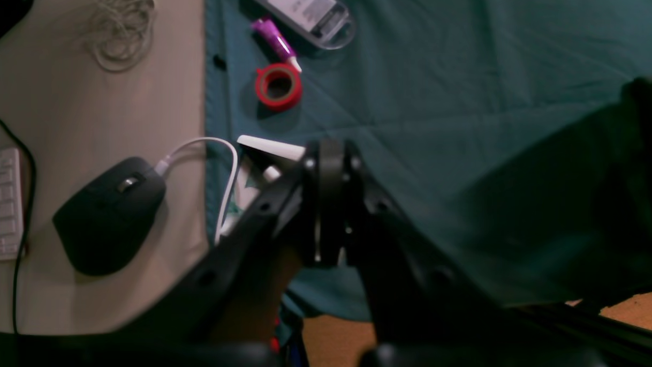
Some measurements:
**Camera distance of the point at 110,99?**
34 cm.

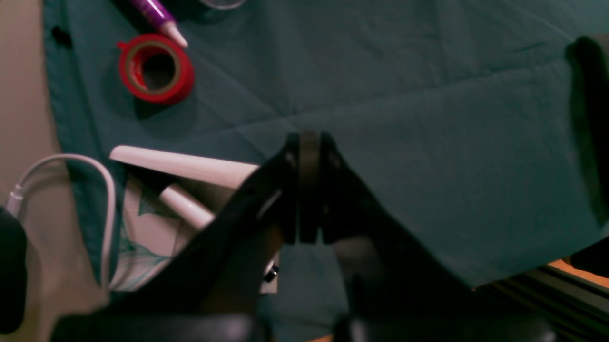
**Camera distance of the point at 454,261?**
21 cm.

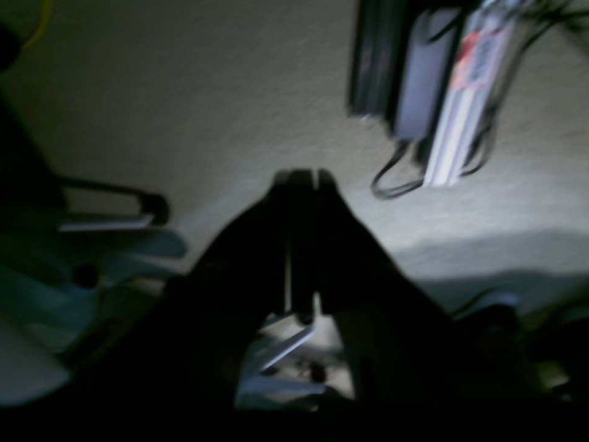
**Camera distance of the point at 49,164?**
78 cm.

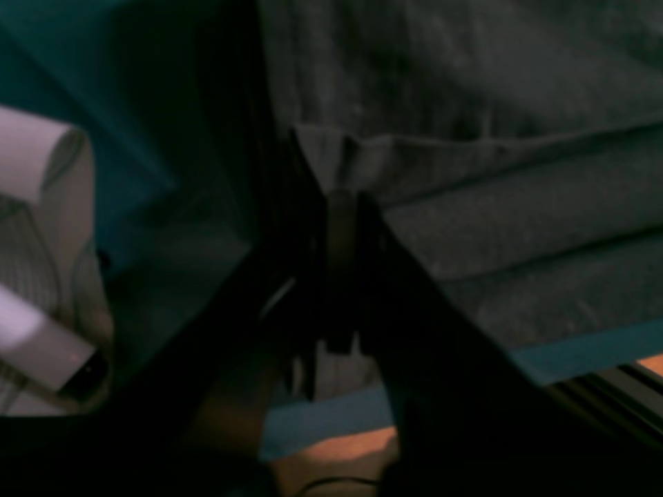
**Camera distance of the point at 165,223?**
13 cm.

